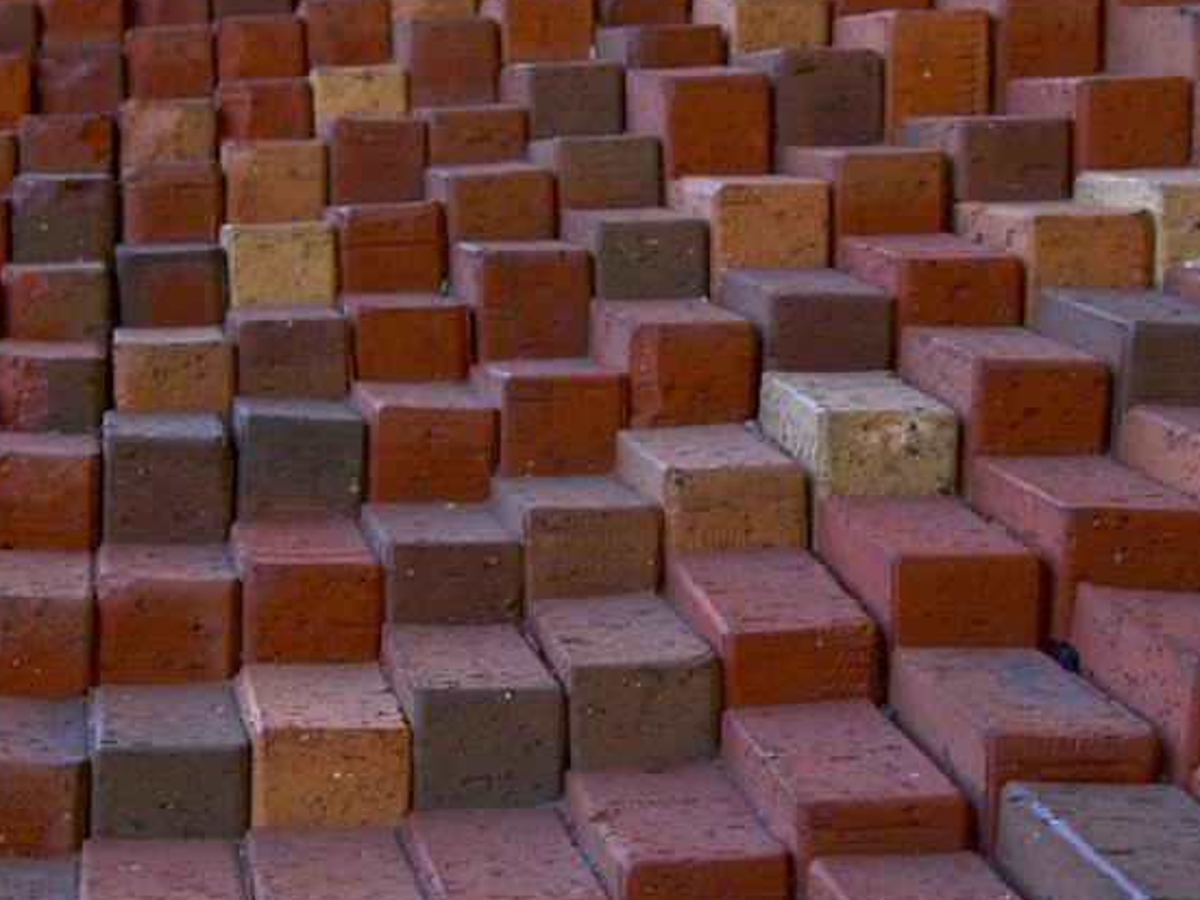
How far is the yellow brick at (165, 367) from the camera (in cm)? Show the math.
Edges: (111, 372), (234, 371)
True size ≈ 22.7 cm
Size in pixels = √((234 − 111)² + (372 − 371)²) = 123 px
Focal length ≈ 1950 px
Distance from the camera = focal length × true size ÷ size in pixels = 1950 × 22.7 ÷ 123 = 359.9 cm
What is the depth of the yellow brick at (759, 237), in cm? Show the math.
Edges: (670, 202), (830, 202)
True size ≈ 30.5 cm
Size in pixels = 830 − 670 = 160 px
Distance from the camera = focal length × true size ÷ size in pixels = 1950 × 30.5 ÷ 160 = 371.7 cm
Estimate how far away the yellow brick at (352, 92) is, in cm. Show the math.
Edges: (312, 98), (406, 86)
True size ≈ 21.1 cm
Size in pixels = √((406 − 312)² + (98 − 86)²) = 95 px
Distance from the camera = focal length × true size ÷ size in pixels = 1950 × 21.1 ÷ 95 = 433.1 cm
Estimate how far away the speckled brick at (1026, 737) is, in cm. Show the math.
Edges: (906, 734), (1155, 734)
True size ≈ 34.8 cm
Size in pixels = 1155 − 906 = 249 px
Distance from the camera = focal length × true size ÷ size in pixels = 1950 × 34.8 ÷ 249 = 272.5 cm
